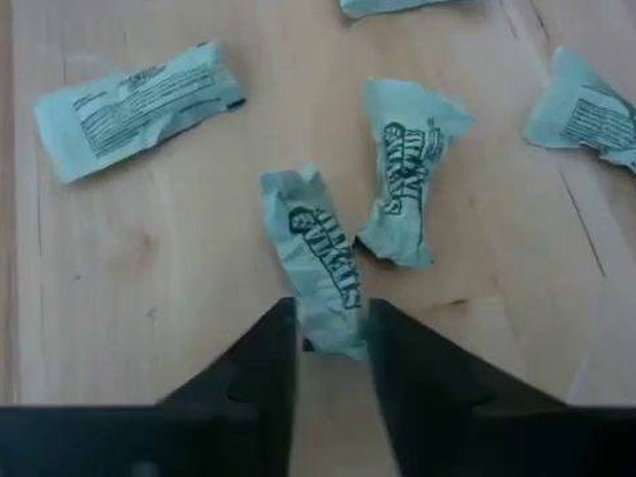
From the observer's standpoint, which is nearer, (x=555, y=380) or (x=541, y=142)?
(x=555, y=380)

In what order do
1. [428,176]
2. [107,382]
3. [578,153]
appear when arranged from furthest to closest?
[578,153], [428,176], [107,382]

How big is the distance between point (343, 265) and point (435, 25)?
0.343ft

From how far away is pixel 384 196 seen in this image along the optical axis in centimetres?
12.1

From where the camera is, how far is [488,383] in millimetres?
65

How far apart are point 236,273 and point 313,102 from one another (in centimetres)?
6.1

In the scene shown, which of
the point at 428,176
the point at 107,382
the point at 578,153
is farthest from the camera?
the point at 578,153

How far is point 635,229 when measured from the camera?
0.14 metres

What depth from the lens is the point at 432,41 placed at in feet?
0.50

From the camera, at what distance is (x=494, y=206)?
0.442 ft

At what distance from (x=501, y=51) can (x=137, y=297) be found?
0.482 ft

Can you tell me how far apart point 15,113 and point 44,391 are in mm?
83

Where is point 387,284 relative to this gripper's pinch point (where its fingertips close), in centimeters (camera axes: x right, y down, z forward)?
(1.5, -0.7, 1.2)

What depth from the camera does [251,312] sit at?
4.51 inches

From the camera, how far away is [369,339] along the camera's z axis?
0.346 feet

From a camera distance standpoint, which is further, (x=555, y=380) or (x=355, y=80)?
(x=355, y=80)

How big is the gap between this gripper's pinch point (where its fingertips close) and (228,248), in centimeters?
3.6

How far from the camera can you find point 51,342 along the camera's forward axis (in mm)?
106

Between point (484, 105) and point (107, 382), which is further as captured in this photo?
point (484, 105)

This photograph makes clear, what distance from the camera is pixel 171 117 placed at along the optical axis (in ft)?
0.42

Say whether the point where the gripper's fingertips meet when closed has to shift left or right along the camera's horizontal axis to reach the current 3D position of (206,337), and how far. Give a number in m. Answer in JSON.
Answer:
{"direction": "left", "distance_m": 0.034}

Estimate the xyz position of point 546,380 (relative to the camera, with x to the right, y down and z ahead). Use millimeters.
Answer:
(62, 39, 119)

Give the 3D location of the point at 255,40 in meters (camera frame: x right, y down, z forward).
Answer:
(-0.022, -0.067, 0.145)

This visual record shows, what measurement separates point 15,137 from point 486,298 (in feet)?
0.48

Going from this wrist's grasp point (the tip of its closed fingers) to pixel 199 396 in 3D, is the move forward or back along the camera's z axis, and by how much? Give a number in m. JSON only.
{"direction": "back", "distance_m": 0.051}

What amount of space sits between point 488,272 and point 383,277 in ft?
0.10

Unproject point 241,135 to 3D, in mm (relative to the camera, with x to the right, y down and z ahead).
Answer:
(-24, -32, 132)
